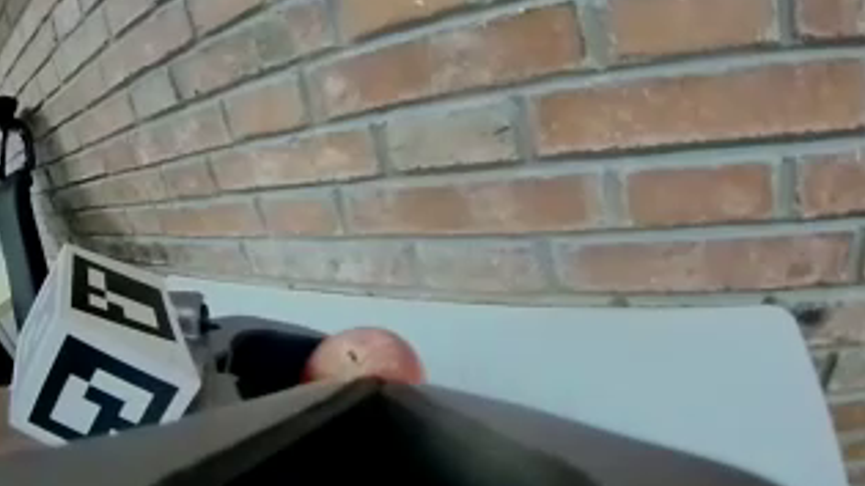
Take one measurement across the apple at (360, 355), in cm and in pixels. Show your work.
True span ≈ 6.7 cm
Edges: (311, 355), (418, 355)
Apparent span = 418 - 311 = 107 px
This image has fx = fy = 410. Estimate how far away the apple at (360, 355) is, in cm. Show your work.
Distance from the camera = focal length * true span / apparent span = 410 * 6.7 / 107 = 25.7 cm
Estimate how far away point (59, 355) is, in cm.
13.2
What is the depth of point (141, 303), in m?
0.180
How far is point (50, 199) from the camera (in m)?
0.820
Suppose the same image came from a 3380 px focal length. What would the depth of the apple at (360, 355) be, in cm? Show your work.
Distance from the camera = focal length * true span / apparent span = 3380 * 6.7 / 107 = 211.6 cm
